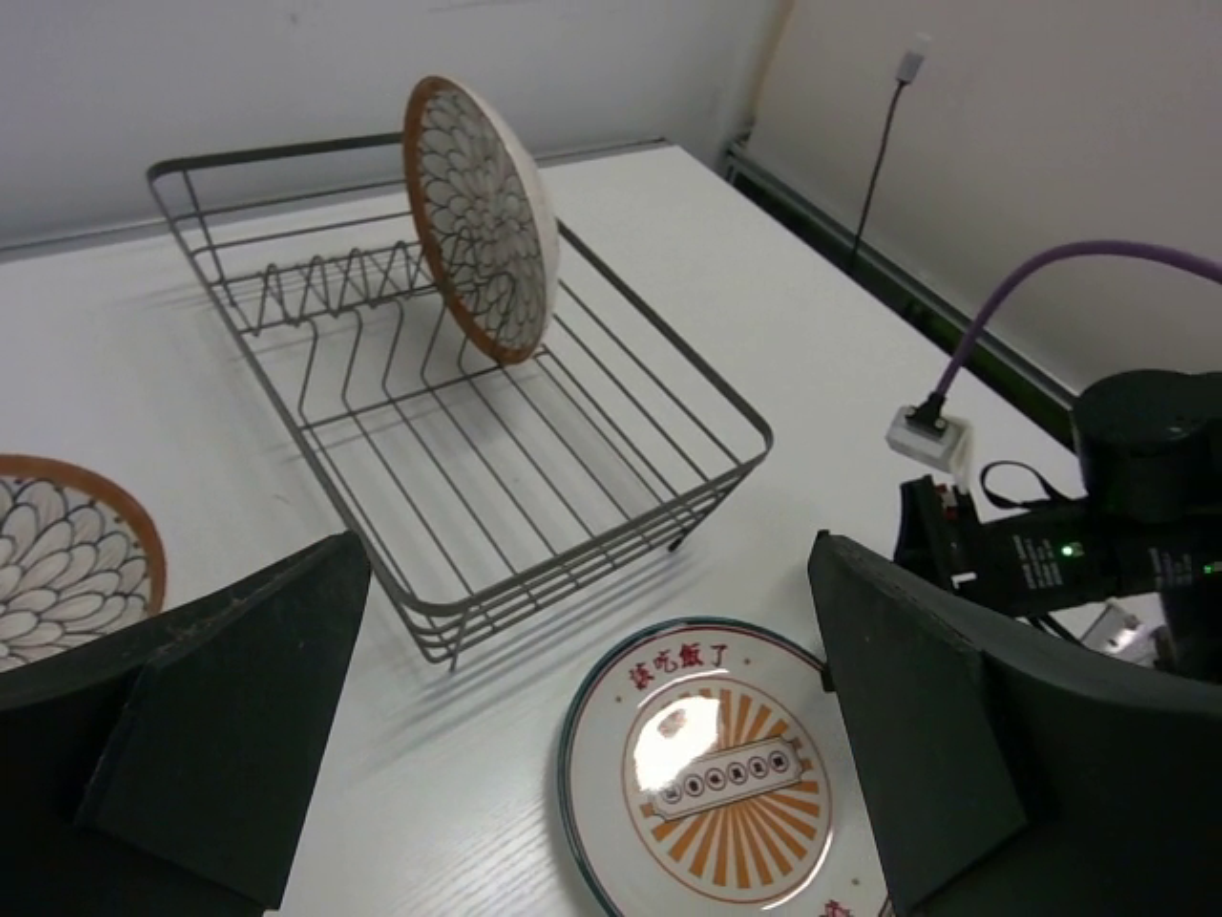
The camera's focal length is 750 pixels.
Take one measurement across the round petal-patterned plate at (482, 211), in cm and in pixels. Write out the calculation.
Physical span ≈ 19.1 cm
Edge pixels: (436, 76), (528, 354)
Span in pixels = sqrt((528 - 436)^2 + (354 - 76)^2) = 293 px
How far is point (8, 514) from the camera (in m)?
0.422
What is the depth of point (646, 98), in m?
0.991
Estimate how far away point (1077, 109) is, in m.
0.796
